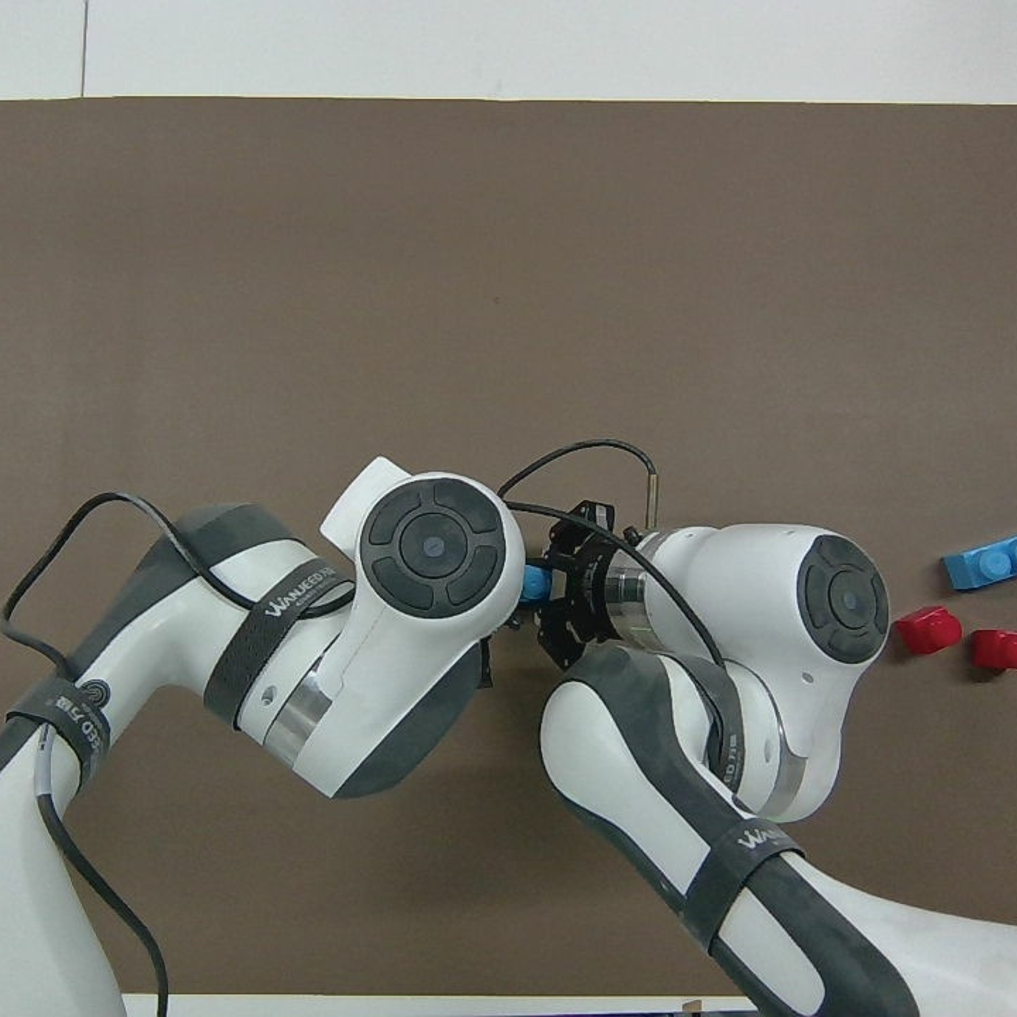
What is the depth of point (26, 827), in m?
0.39
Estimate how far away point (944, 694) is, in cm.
84.0
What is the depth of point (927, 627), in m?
0.80
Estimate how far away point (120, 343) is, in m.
0.88
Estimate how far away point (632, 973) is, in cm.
81.3
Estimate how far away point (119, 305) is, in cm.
88.0
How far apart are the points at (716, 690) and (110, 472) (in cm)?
58.0
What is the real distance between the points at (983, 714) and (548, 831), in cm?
39.1
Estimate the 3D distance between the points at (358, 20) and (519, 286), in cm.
29.9
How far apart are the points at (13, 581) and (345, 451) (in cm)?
30.9
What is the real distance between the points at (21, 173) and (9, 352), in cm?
16.7
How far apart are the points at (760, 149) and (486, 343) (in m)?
0.31
